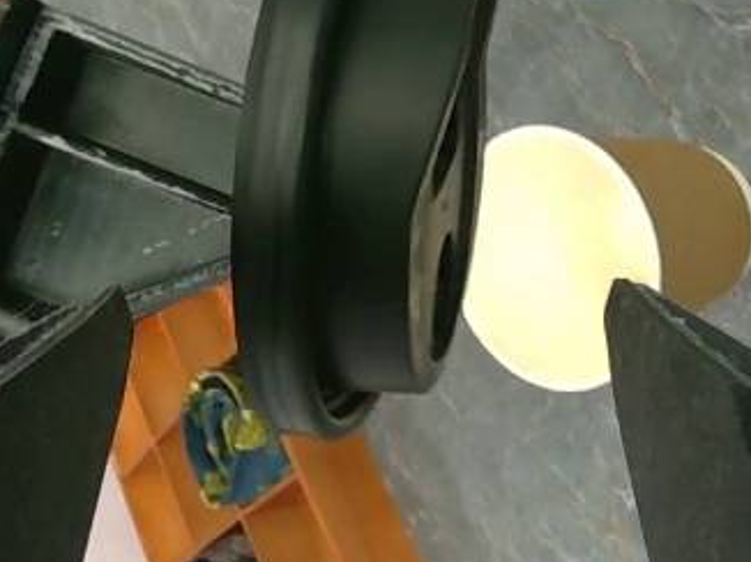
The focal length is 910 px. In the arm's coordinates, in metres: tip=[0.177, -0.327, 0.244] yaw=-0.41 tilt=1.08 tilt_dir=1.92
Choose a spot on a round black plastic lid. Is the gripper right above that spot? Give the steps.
Round black plastic lid: at (365, 155)
Where the gripper would land: (445, 285)
Offset right in the image ≈ 0.020 m, after correcting for the viewing angle (in raw pixels, the point is left of the landing spot)
Offset up in the image ≈ 0.028 m
Image right, in the arm's axes = (cos(yaw), sin(yaw)) = (cos(-0.41), sin(-0.41)) = (0.917, -0.399)
Image up, in the arm's axes = (-sin(yaw), cos(yaw)) = (0.399, 0.917)
Move = offset right × image right + offset up × image up = 0.020 × (0.917, -0.399) + 0.028 × (0.399, 0.917) = (0.030, 0.018) m
Target = tip + move = (0.177, -0.327) + (0.030, 0.018) = (0.207, -0.309) m
Distance to move = √(0.030² + 0.018²) = 0.035 m
Lined up (within 0.02 m)? 0.035 ≥ 0.02, so no
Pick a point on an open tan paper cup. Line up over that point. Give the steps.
Open tan paper cup: at (549, 259)
Where the gripper would land: (445, 285)
Offset right in the image ≈ -0.106 m, after correcting for the viewing angle (in raw pixels, the point is right of the landing spot)
Offset up in the image ≈ -0.042 m, after correcting for the viewing angle (in raw pixels, the point is above the landing spot)
Image right, in the arm's axes = (cos(yaw), sin(yaw)) = (cos(-0.41), sin(-0.41)) = (0.917, -0.399)
Image up, in the arm's axes = (-sin(yaw), cos(yaw)) = (0.399, 0.917)
Move = offset right × image right + offset up × image up = -0.106 × (0.917, -0.399) + (-0.042) × (0.399, 0.917) = (-0.114, 0.004) m
Target = tip + move = (0.177, -0.327) + (-0.114, 0.004) = (0.063, -0.323) m
Distance to move = √((-0.114)² + 0.004²) = 0.114 m
Lined up to begin with (within 0.02 m)? 0.114 ≥ 0.02, so no
